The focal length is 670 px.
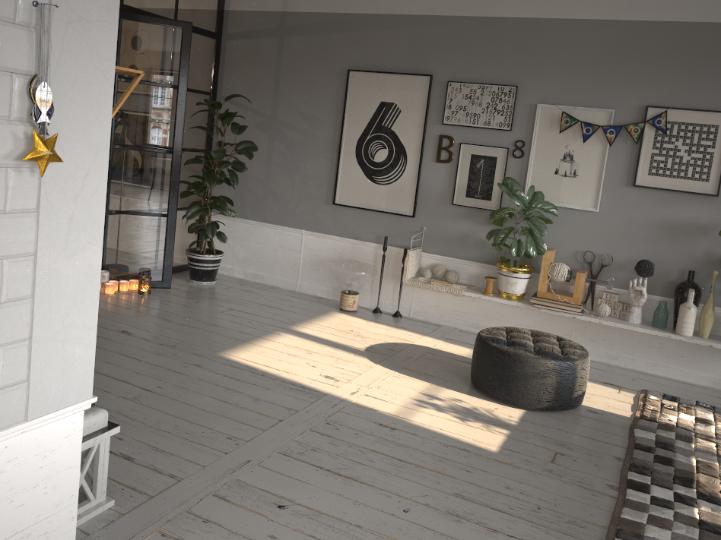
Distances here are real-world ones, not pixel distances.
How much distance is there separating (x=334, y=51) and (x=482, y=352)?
3242 millimetres

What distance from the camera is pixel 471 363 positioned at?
4913 mm

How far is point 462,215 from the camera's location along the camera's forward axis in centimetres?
570

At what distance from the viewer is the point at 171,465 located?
299cm

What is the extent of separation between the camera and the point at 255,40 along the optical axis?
639 centimetres

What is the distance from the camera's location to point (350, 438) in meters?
3.46

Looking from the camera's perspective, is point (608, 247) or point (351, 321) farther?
point (351, 321)

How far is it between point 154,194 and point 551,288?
3.42m

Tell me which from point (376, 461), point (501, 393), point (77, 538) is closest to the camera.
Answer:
point (77, 538)

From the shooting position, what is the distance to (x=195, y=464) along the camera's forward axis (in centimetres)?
302

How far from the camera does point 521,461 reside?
3.44 metres

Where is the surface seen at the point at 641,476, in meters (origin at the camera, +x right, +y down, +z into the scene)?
(1.38, 1.01, 3.38)

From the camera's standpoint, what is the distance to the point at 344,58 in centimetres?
600

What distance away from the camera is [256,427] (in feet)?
11.4

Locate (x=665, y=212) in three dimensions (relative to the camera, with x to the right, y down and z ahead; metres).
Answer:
(2.28, -0.43, 5.02)

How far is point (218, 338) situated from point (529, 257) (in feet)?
8.27

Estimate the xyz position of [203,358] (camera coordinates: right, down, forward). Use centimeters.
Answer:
(-101, 56, 436)

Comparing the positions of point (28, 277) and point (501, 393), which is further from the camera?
point (501, 393)

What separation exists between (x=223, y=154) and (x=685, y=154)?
373 centimetres

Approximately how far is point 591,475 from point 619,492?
0.18 m

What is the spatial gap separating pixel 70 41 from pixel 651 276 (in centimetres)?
438

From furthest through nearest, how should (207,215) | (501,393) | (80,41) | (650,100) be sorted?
1. (207,215)
2. (650,100)
3. (501,393)
4. (80,41)

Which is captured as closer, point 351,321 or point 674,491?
point 674,491
